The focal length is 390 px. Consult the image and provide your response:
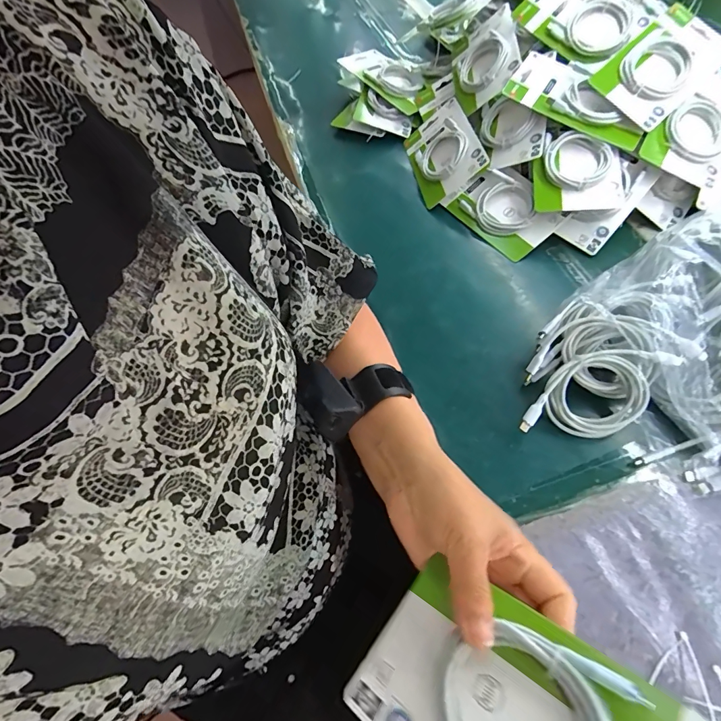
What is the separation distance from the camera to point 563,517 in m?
0.348

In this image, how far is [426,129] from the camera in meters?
0.638

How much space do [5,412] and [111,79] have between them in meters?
0.144

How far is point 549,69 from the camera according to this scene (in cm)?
53.7

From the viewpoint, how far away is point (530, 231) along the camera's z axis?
0.515m

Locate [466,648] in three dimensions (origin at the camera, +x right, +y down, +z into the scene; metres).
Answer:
(0.059, 0.160, 0.216)

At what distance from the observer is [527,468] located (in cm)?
37.5

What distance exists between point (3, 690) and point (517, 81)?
718mm

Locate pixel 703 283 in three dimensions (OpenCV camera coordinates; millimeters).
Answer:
(330, -74, 376)

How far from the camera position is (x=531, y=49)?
56.8cm

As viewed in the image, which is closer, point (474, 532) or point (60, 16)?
point (60, 16)

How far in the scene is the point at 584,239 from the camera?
0.512 m

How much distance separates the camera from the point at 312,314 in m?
0.333

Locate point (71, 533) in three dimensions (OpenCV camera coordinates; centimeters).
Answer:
(-12.4, 7.4, 16.7)

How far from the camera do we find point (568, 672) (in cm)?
19.7

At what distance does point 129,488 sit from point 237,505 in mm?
58

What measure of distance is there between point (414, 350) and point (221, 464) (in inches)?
10.82

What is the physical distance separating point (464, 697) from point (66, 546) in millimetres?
211

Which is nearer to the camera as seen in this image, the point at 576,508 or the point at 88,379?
the point at 88,379

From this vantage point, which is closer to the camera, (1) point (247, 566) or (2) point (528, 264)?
(1) point (247, 566)

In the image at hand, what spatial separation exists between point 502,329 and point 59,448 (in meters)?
0.432

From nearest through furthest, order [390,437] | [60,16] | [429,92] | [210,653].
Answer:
1. [60,16]
2. [210,653]
3. [390,437]
4. [429,92]

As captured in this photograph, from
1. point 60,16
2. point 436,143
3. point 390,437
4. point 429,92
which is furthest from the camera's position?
point 429,92
